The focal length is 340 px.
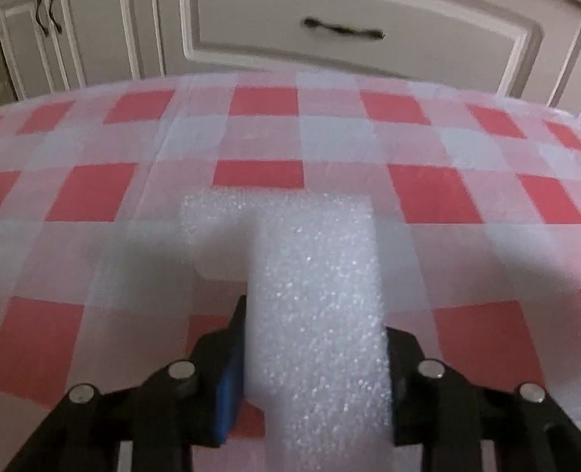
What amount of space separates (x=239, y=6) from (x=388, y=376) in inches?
23.51

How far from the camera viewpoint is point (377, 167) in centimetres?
22.3

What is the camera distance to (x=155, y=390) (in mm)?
69

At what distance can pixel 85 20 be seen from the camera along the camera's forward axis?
0.575 metres

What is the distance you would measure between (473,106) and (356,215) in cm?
29.0

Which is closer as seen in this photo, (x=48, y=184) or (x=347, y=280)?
(x=347, y=280)

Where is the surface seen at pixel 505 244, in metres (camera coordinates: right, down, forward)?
(0.132, 0.006, 0.183)

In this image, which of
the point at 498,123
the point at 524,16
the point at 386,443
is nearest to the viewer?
the point at 386,443

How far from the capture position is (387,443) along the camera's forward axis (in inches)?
2.60

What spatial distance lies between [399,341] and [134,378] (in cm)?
11.0

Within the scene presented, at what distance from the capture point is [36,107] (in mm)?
280

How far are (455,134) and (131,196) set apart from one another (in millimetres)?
254

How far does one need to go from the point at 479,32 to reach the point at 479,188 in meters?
0.347

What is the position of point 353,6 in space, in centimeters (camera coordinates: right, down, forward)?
(9.2, -34.6, 43.1)

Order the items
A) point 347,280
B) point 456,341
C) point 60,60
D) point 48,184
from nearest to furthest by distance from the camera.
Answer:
point 347,280, point 456,341, point 48,184, point 60,60

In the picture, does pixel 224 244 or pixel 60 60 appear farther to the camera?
pixel 60 60

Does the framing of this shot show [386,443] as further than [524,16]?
No

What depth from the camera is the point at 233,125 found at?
248mm

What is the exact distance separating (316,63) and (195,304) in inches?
19.74

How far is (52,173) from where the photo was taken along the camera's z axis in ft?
0.691

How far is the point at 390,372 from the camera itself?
7.7cm

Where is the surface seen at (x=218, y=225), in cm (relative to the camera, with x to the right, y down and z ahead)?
(-2.2, -0.3, 10.4)

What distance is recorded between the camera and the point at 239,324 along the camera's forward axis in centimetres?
9.6
